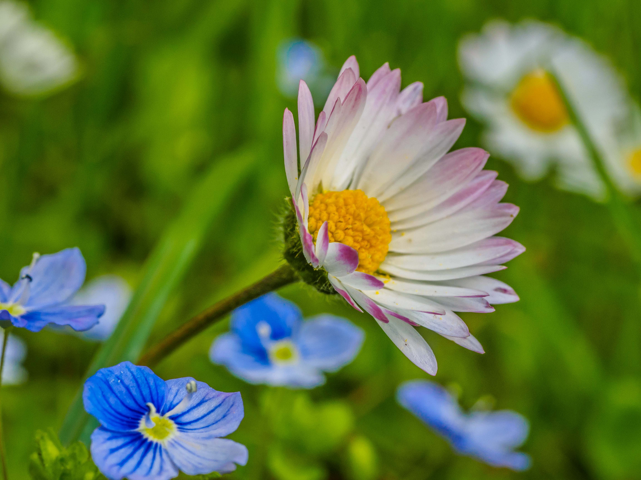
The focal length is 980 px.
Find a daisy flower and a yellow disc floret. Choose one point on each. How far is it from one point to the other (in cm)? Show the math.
Daisy flower: at (395, 210), depth ≈ 6.6 cm
Yellow disc floret: at (353, 225), depth ≈ 6.3 cm
Difference across the image ≈ 0.3 cm
Depth difference = 6.6 − 6.3 = 0.3 cm
Straight-line distance = √(difference across the image² + depth difference²) = √(0.3² + 0.3²) = 0.4 cm
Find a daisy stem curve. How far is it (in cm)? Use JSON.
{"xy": [217, 314], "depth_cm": 5.8}
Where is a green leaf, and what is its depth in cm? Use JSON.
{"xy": [163, 277], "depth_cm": 7.3}
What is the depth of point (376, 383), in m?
0.099
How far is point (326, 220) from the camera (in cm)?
6.2
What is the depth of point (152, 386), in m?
0.053
